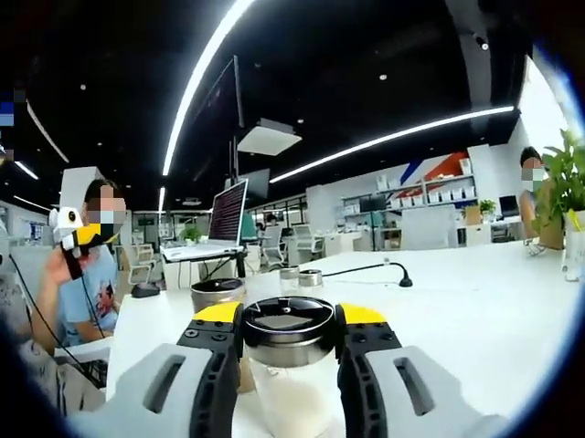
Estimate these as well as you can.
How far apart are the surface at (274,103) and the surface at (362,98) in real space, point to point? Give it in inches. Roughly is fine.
roughly 59 in
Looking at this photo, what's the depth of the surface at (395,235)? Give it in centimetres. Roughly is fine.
I'd estimate 478 cm.
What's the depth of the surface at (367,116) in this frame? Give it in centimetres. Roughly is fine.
The surface at (367,116) sits about 316 cm away.
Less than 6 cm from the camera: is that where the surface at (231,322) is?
Nope.
